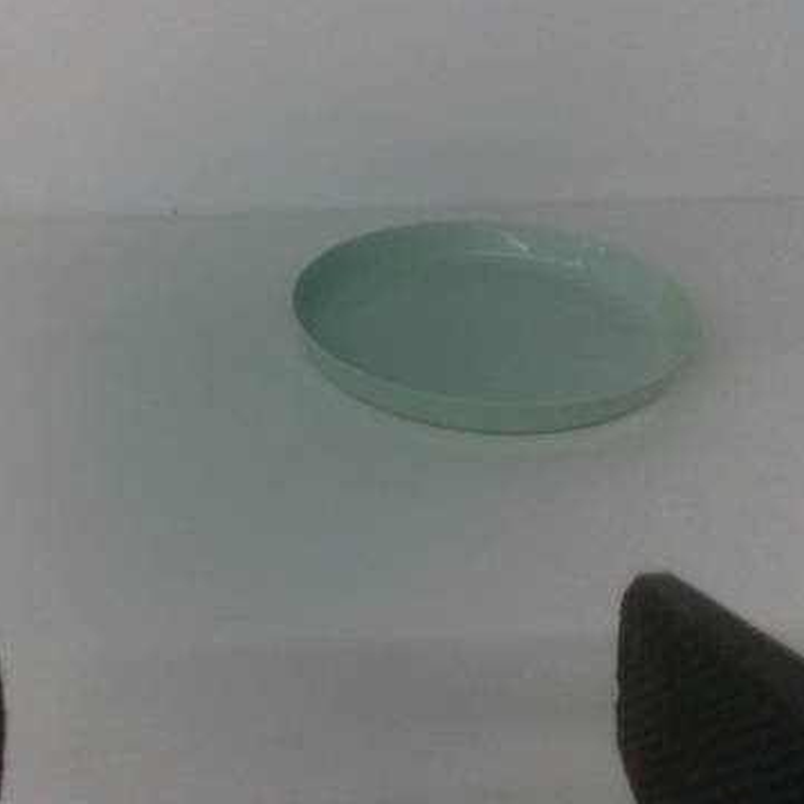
from the fingertips, is the green bowl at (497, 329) under 10 inches away
A) No B) Yes

A) No

